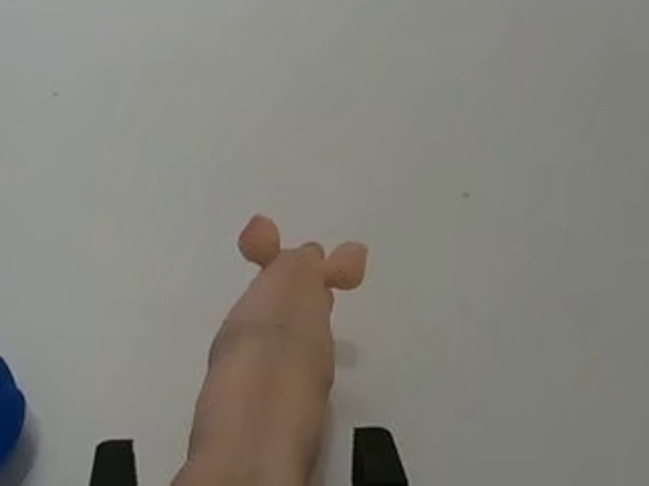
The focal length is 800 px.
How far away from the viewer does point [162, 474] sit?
7.7 inches.
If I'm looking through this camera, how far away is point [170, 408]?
8.1 inches.
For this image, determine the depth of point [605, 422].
8.8 inches.
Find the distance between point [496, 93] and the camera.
11.8 inches.
